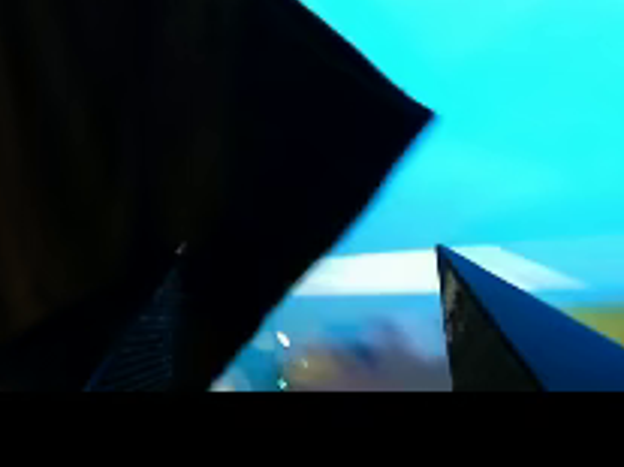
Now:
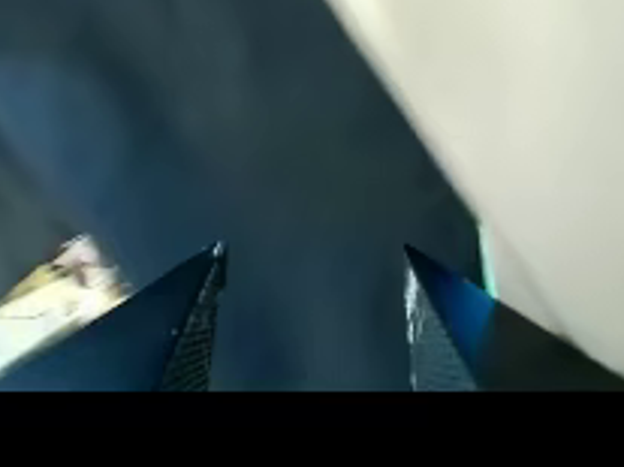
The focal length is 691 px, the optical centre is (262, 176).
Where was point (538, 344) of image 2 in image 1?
on the gripper
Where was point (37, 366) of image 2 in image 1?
on the gripper
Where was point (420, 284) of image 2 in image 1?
on the gripper
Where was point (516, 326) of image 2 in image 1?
on the gripper
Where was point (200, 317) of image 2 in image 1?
on the gripper
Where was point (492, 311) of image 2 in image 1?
on the gripper
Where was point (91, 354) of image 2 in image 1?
on the gripper
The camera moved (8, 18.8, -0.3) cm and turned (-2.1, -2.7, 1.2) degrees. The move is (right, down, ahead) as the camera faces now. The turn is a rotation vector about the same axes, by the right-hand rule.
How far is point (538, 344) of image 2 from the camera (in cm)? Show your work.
In image 1: it moves with the camera, so can't triangulate
Depth by eye ≈ 11.4 cm
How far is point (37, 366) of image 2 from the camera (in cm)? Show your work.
In image 1: it moves with the camera, so can't triangulate
Depth by eye ≈ 10.7 cm
